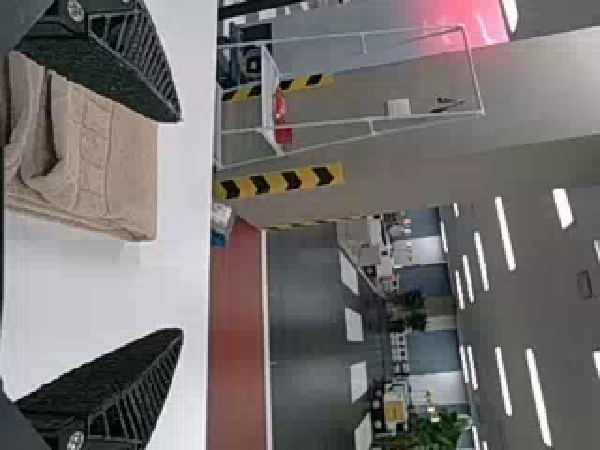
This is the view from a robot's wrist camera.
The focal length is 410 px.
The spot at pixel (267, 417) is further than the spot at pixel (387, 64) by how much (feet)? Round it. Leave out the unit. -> 2
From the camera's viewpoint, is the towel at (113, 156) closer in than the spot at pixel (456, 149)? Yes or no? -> Yes.
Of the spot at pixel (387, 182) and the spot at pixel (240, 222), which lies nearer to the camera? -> spot at pixel (387, 182)
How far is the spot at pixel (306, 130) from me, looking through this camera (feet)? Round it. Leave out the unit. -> 8
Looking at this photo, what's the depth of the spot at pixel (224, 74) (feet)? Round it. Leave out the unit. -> 9
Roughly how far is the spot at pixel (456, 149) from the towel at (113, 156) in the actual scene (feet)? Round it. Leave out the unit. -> 7
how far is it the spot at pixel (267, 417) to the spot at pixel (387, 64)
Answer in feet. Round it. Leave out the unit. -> 8
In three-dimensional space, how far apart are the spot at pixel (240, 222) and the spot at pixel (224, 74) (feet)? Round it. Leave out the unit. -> 3
